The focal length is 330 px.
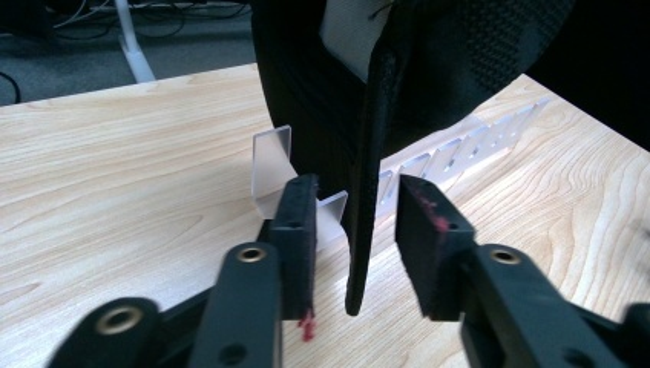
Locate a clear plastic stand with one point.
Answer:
(273,164)

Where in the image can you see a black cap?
[368,190]

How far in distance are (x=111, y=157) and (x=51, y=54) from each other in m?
1.472

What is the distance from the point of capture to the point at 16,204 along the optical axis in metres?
0.223

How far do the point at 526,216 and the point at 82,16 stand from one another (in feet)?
6.160

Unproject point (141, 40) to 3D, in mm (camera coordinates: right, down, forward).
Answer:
(-823, -645, 1482)

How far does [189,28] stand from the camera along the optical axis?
5.337 feet

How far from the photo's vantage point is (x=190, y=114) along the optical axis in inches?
12.33

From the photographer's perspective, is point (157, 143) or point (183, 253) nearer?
point (183, 253)

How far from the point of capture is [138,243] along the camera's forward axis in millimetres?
221

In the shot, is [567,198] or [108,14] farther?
[108,14]

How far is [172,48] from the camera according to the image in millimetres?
1490

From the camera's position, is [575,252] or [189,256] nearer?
[189,256]

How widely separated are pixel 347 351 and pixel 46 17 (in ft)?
4.719

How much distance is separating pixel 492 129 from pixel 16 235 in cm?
36.3

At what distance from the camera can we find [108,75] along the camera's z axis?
1287 mm

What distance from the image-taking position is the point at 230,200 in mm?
258

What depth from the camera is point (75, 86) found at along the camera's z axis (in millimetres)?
1216

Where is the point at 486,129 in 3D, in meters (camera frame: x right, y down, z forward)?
(0.137, -0.047, 0.282)
